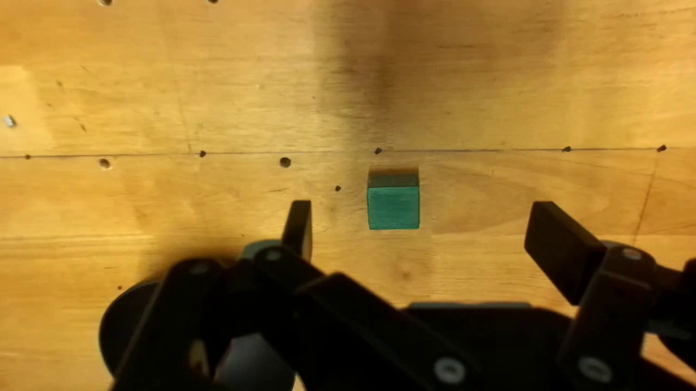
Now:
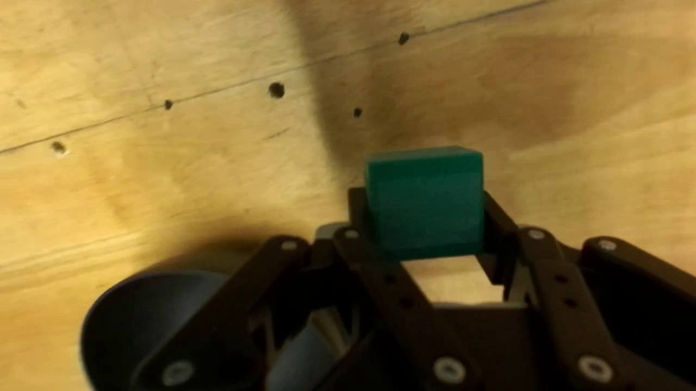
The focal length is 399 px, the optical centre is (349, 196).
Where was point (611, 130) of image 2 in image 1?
[494, 233]
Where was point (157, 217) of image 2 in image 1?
[172, 227]
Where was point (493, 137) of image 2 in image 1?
[423, 222]
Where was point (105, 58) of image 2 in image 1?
[161, 112]
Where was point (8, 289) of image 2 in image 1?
[26, 258]
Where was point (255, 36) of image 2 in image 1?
[278, 125]
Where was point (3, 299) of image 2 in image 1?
[18, 265]
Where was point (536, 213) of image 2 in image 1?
[441, 274]
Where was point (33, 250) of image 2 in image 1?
[58, 232]
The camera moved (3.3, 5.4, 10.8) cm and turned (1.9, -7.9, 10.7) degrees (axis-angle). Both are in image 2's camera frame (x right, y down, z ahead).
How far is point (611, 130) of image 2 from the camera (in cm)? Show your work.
Same point in image 1: (494, 233)
Lens distortion: small
Corrected for the turn = (494, 233) rotated by (-1.9, 7.9, -10.7) degrees = (566, 214)
Disparity in y = 214 - 130 = 84 px
Pixels from centre = 214 - 196 = 18 px
Depth = (focal length * move down - pixels from centre * move ahead) / disparity = (399 * 5.4 - 18 * 10.8) / 84 = (2154.6 - 194.4) / 84 = 1960.2 / 84 = 23.3 cm
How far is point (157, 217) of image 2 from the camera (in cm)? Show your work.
Same point in image 1: (172, 227)
Lens distortion: small
Corrected for the turn = (172, 227) rotated by (-1.9, 7.9, -10.7) degrees = (243, 264)
Disparity in x = 243 - 157 = 86 px
Pixels from centre = 243 - 349 = -106 px
Depth = (focal length * move right - pixels from centre * move ahead) / disparity = (399 * 3.3 - (-106) * 10.8) / 86 = (1316.7 - (-1144.8)) / 86 = 2461.5 / 86 = 28.6 cm
